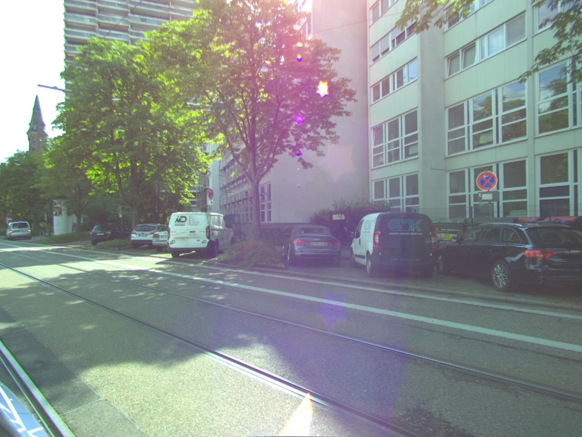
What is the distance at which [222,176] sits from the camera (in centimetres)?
4251

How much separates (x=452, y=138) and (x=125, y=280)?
746 inches

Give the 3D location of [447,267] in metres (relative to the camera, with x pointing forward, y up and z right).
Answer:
(9.95, -1.32, 4.30)

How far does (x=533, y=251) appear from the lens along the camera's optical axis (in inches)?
269

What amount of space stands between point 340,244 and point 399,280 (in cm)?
325

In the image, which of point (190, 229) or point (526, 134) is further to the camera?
point (526, 134)

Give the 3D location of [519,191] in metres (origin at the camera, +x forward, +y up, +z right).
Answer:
(17.84, 1.29, 11.28)

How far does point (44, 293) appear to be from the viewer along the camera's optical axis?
804 centimetres

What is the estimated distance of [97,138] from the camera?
2494 cm

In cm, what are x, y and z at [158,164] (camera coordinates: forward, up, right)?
(2881, 418, -1048)

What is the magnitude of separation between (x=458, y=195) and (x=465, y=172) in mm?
2067

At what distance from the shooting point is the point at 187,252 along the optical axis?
591 inches

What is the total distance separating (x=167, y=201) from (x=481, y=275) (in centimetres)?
2922

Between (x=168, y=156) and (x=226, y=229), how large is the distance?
10.2 metres

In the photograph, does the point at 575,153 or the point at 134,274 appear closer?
the point at 134,274

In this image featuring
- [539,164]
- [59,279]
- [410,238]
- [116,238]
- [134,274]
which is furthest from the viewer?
[116,238]

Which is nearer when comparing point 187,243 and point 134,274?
point 134,274

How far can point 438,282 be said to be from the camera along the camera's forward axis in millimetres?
8790

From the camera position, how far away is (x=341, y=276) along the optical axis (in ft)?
32.7

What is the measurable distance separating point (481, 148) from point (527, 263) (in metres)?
14.2

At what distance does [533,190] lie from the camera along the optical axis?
1646cm

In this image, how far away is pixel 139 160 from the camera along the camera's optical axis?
25.3 m

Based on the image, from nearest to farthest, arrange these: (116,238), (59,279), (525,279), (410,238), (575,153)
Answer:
(525,279), (410,238), (59,279), (575,153), (116,238)
